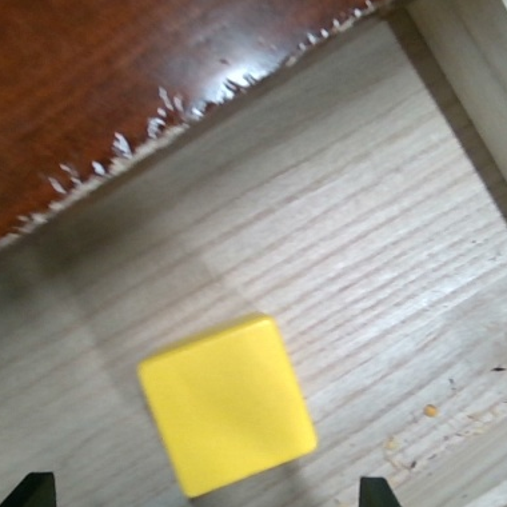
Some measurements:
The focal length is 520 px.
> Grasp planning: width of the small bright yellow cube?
1.9 inches.
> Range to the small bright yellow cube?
6.8 inches.
